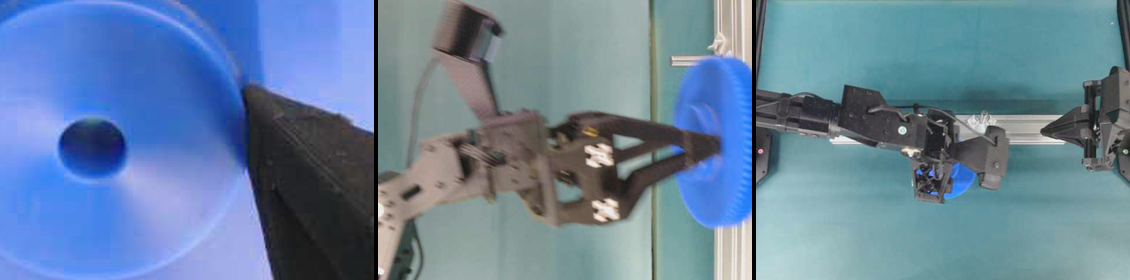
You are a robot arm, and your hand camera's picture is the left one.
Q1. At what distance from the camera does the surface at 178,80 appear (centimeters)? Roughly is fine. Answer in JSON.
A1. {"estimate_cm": 16}

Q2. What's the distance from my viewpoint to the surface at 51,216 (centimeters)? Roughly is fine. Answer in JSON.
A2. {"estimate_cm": 17}

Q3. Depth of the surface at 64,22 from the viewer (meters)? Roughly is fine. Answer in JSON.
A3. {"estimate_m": 0.15}

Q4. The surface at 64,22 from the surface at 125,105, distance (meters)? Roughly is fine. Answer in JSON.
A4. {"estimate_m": 0.02}

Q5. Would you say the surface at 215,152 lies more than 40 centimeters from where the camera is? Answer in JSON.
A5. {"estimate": false}

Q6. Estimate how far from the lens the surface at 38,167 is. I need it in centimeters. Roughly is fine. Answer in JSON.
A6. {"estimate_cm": 16}

